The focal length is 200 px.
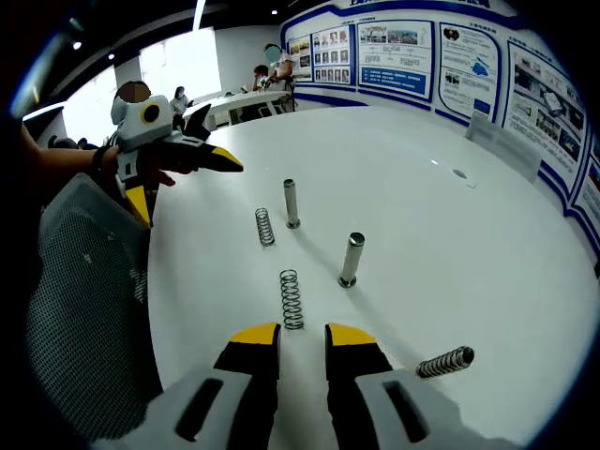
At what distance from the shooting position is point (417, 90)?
4.877 ft

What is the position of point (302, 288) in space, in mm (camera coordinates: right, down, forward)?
(-1, 50, 173)

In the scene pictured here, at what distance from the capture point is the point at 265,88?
2079 millimetres

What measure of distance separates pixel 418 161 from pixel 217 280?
43.5 centimetres

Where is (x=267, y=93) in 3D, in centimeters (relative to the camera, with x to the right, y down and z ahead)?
(-41.6, -160.0, 184.2)

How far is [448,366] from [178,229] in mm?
323

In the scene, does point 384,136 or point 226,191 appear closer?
point 226,191

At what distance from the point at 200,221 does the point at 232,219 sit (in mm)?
49

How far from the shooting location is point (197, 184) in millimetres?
326

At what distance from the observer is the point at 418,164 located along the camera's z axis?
353 mm

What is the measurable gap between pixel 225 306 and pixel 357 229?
16.3 centimetres

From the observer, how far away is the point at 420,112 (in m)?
1.635

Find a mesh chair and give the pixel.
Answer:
(83,308)

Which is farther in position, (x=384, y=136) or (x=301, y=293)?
(x=384, y=136)

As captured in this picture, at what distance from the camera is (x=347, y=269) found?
0.156m

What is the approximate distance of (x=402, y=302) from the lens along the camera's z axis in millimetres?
155

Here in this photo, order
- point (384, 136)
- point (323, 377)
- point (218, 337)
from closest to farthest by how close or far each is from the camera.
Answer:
1. point (323, 377)
2. point (218, 337)
3. point (384, 136)

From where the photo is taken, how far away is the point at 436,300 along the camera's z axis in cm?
15.0
